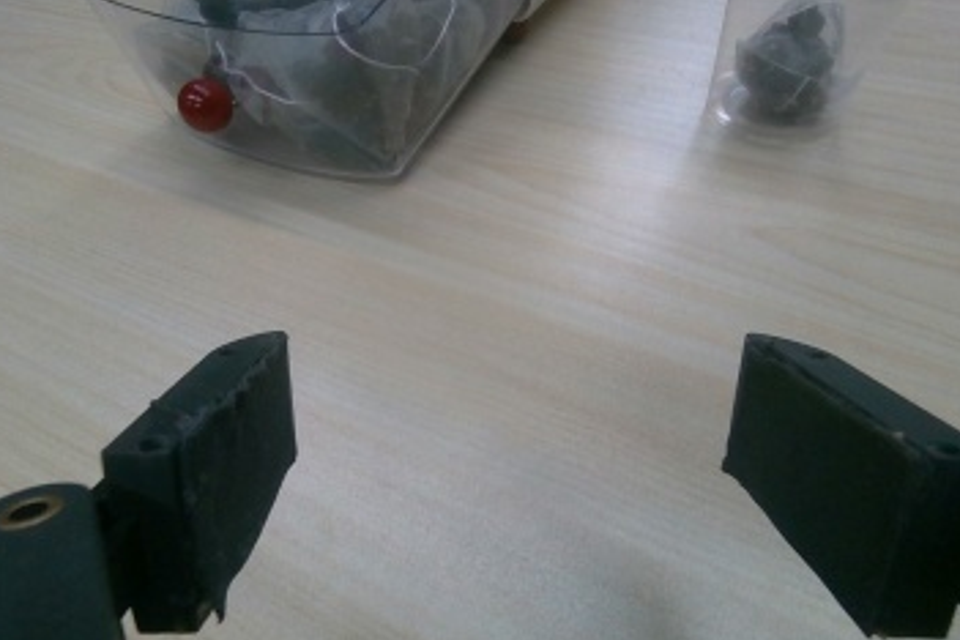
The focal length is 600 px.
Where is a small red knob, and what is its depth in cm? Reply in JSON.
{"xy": [203, 97], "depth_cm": 19.4}
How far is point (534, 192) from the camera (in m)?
0.212
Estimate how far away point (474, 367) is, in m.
0.164
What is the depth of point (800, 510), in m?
0.080
